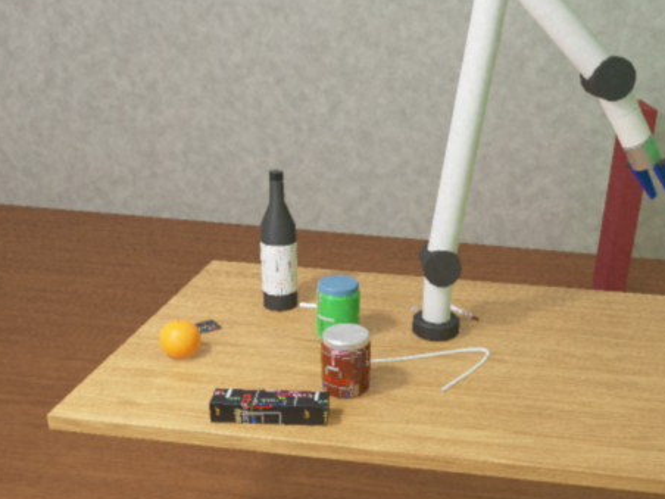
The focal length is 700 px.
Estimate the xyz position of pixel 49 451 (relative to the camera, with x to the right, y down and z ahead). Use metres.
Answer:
(-0.895, 0.640, 2.248)

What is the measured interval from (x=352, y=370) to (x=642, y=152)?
677 mm

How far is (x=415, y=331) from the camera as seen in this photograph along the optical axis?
1.416 meters

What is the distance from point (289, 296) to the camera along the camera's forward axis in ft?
5.031

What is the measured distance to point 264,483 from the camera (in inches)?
81.58

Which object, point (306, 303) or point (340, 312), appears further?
point (306, 303)

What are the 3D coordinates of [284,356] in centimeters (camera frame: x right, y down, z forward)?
(-9.2, 20.6, 133.9)

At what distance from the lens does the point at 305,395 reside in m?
1.132

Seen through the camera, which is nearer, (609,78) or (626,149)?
(609,78)

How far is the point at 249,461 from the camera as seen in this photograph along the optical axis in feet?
7.143

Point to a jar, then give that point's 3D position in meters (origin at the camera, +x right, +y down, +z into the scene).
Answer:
(346,361), at (0.023, 0.188, 1.162)

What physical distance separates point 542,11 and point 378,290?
0.719 metres

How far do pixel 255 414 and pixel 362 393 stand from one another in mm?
194

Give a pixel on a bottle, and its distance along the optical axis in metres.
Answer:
(278, 249), 1.491 metres

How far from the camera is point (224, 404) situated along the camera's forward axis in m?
1.112

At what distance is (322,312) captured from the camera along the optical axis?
4.510 ft

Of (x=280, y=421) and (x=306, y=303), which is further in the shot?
(x=306, y=303)

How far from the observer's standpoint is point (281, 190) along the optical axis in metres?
1.478

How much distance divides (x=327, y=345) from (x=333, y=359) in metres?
0.027

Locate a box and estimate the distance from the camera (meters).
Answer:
[269, 407], 1.107 meters
